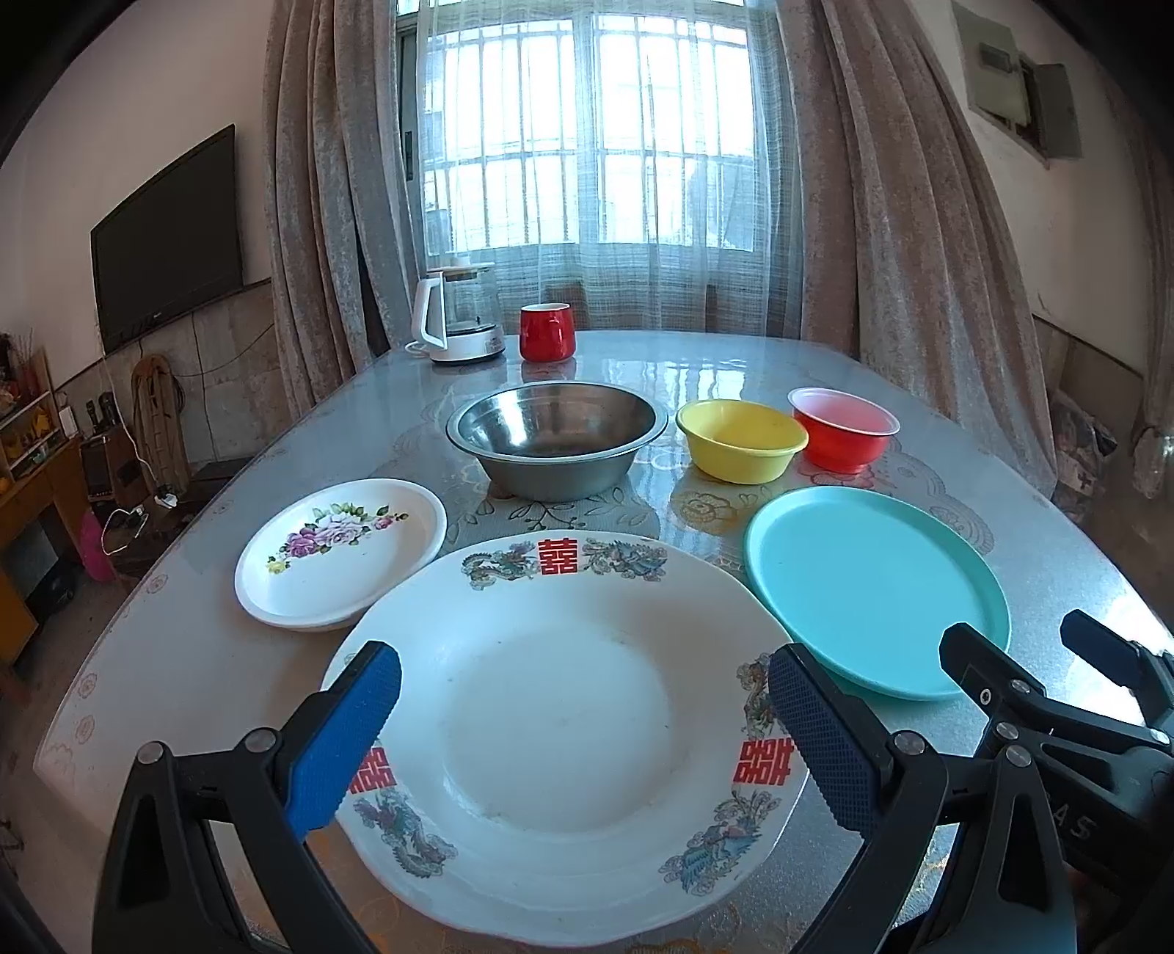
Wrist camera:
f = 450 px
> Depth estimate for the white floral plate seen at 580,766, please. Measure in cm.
around 16.2 centimetres
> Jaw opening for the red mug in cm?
around 8.3 centimetres
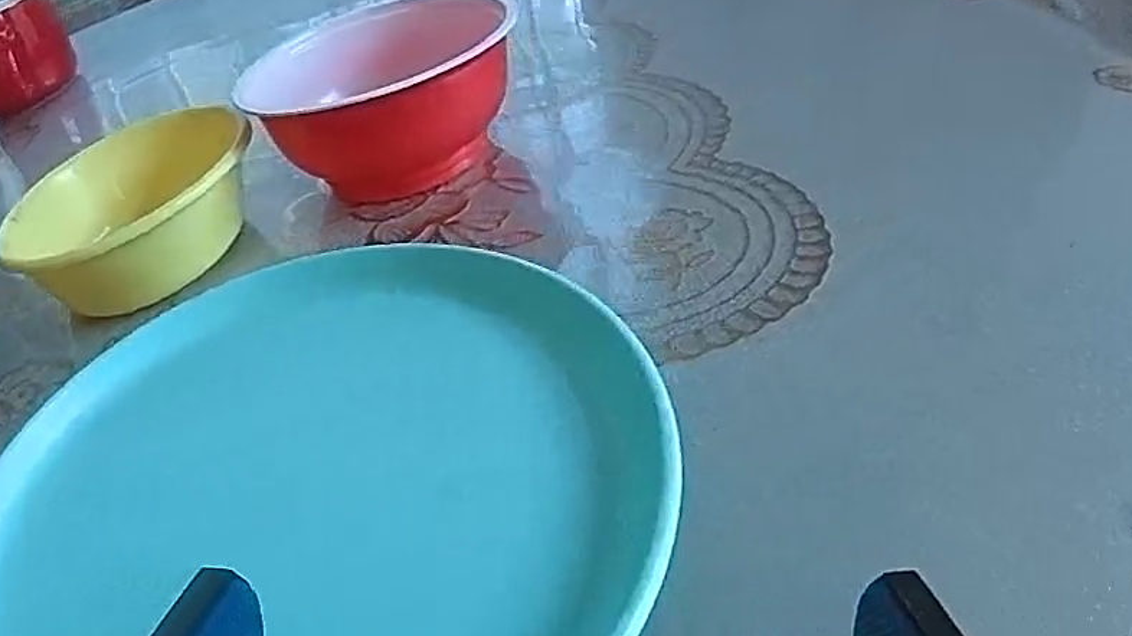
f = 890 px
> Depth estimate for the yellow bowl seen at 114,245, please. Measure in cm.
around 27.7 centimetres
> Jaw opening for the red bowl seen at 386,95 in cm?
around 8.9 centimetres
